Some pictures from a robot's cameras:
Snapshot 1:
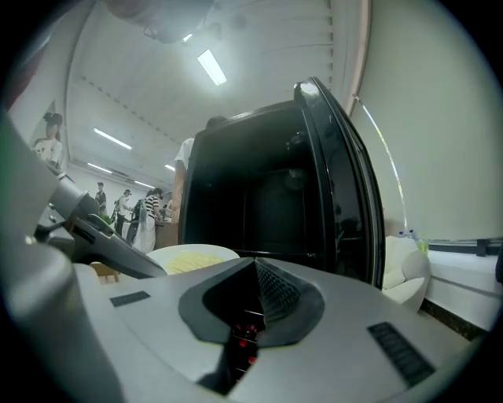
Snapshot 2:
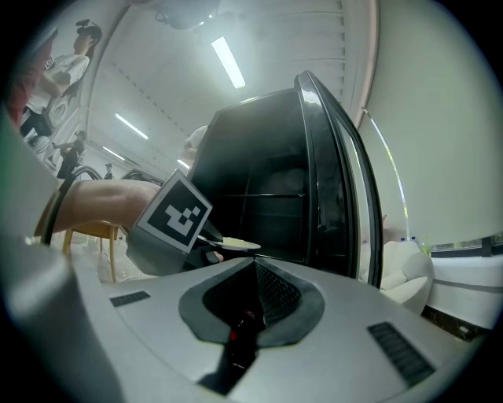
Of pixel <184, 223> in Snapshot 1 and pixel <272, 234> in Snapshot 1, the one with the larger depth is pixel <272, 234> in Snapshot 1.
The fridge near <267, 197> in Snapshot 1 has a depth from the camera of 53.8 cm.
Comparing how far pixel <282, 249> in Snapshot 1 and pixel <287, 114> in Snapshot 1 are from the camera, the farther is pixel <282, 249> in Snapshot 1.
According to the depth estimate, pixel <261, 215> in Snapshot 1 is 53.2 cm from the camera.
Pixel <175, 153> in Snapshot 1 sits 312.1 cm from the camera.
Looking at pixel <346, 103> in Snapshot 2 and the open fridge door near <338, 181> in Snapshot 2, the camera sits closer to the open fridge door near <338, 181> in Snapshot 2.
